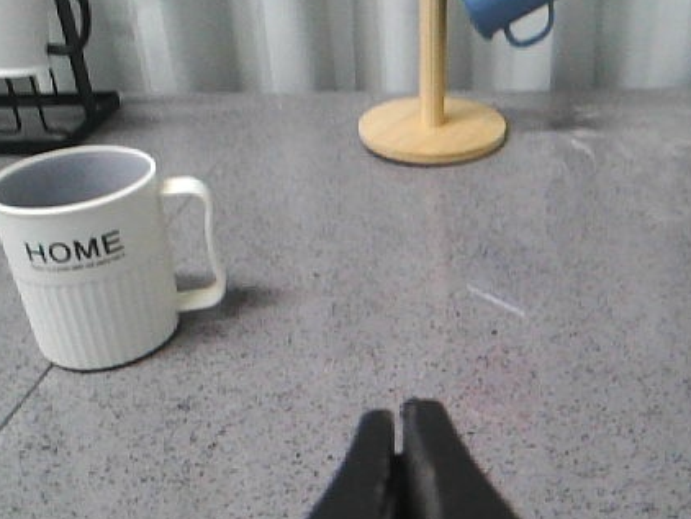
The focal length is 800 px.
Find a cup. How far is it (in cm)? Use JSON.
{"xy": [77, 210], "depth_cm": 38.0}
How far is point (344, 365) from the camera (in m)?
0.42
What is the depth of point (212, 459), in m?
0.36
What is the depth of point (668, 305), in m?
0.46
